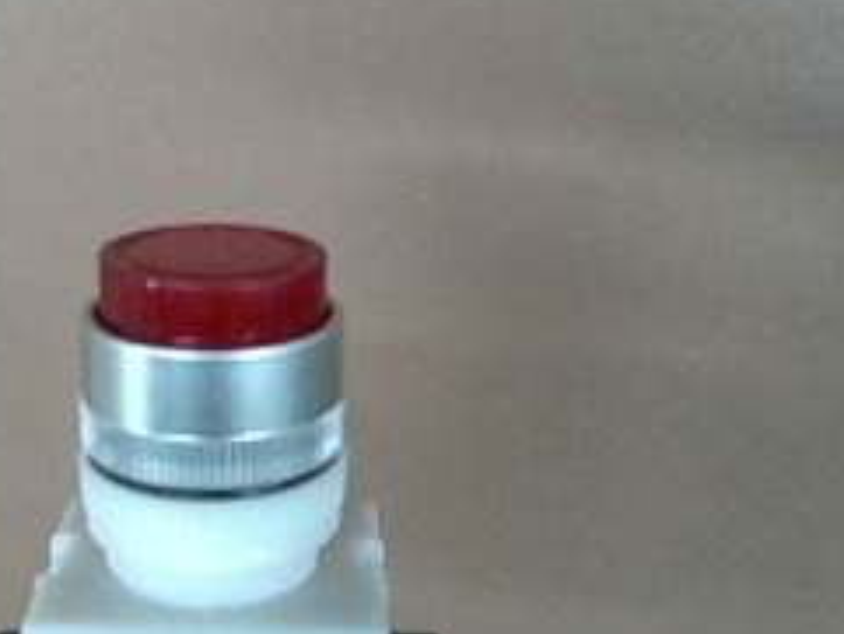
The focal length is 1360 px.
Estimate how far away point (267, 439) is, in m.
0.133
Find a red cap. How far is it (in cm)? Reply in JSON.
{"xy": [183, 285], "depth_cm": 13.1}
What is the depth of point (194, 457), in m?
0.132
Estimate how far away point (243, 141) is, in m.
0.256
